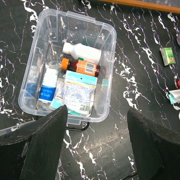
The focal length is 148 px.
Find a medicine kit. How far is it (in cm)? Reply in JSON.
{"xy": [109, 34], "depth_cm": 33.4}
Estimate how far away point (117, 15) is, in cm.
48.3
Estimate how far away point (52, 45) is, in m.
0.410
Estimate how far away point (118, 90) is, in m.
0.433
